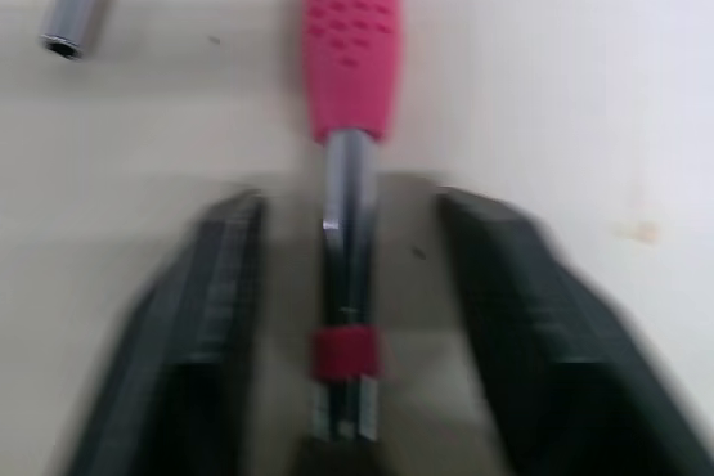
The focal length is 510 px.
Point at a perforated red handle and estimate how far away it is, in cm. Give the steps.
Position in the image: (351, 17)
Endpoints: (306, 4), (396, 4)
Apparent span = 396 - 306 = 90 px
Actual span ≈ 1.8 cm
Depth = focal length * actual span / apparent span = 510 * 1.8 / 90 = 10.2 cm
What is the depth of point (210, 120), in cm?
11.0
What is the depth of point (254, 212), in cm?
8.4
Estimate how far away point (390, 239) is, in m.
0.10
